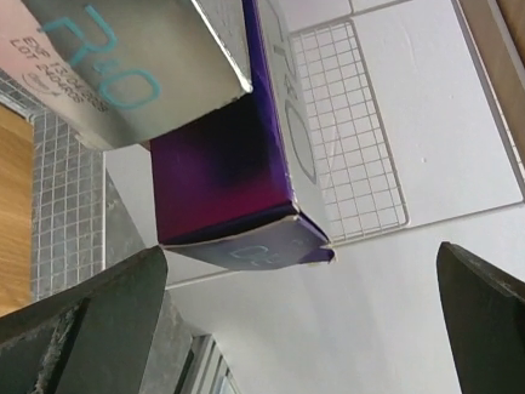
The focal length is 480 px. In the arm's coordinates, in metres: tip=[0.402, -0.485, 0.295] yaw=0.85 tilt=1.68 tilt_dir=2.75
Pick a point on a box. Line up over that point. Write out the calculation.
Box: pixel (113, 17)
Going straight down, the gripper lands at: (300, 257)
Gap right in the picture: about -0.084 m
Gap up in the picture: about -0.038 m, after correcting for the viewing angle (in raw pixels, the point is above the landing spot)
Picture right, in the arm's axes = (cos(yaw), sin(yaw)) = (cos(0.85), sin(0.85)) = (0.660, 0.751)
Picture up, in the arm's axes = (-sin(yaw), cos(yaw)) = (-0.751, 0.660)
Move = gap right * picture right + gap up * picture up = -0.084 * (0.660, 0.751) + (-0.038) * (-0.751, 0.660) = (-0.027, -0.088) m
Goal = tip + move = (0.402, -0.485) + (-0.027, -0.088) = (0.375, -0.573) m
Distance to move = sqrt((-0.027)^2 + (-0.088)^2) = 0.092 m
Already lined up (within 0.02 m)? 0.092 >= 0.02, so no
